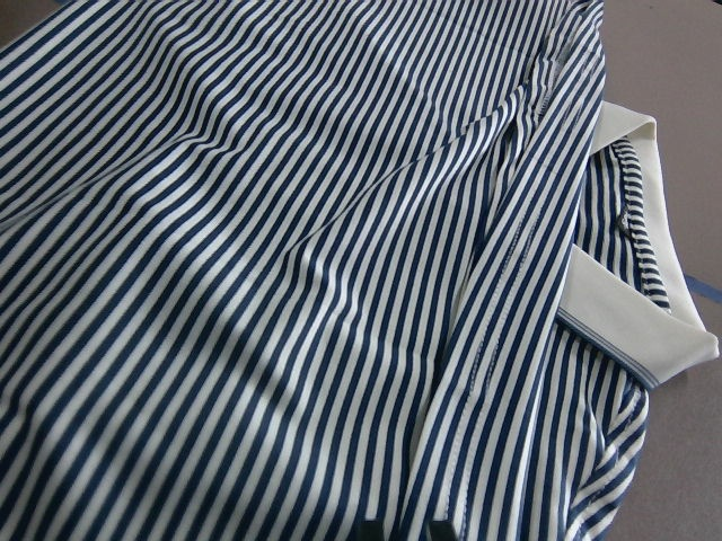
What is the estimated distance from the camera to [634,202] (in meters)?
0.288

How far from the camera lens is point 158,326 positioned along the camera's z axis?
0.603ft

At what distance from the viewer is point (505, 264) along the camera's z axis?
0.787ft

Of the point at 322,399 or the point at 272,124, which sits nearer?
the point at 322,399

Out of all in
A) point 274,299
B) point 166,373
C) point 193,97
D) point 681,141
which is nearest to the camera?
point 166,373

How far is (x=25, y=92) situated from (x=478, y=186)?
214 mm

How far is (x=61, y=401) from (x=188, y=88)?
15.8cm

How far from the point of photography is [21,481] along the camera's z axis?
15.1 centimetres

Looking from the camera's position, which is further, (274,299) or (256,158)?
(256,158)

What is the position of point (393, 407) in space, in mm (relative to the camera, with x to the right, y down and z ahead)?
(11, 52, 194)

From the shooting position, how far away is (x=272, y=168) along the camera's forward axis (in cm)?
23.9

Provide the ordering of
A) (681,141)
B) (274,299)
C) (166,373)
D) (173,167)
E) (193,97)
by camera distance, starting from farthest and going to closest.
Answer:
(681,141) > (193,97) > (173,167) > (274,299) > (166,373)

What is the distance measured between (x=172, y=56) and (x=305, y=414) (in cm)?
19.0

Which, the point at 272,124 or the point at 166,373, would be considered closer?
the point at 166,373

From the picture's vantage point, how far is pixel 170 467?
0.162 meters

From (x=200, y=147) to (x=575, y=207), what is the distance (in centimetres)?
18.5

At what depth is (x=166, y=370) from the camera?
0.580 feet

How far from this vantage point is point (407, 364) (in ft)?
0.669

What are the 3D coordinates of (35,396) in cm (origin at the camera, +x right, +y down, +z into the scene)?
(-10.0, 3.9, 15.9)

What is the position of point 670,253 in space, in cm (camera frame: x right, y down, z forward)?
(16.6, -0.8, 28.0)

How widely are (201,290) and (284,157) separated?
0.275ft

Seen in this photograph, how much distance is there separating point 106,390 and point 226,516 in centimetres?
5.5

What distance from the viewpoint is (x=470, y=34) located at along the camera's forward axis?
0.346 metres
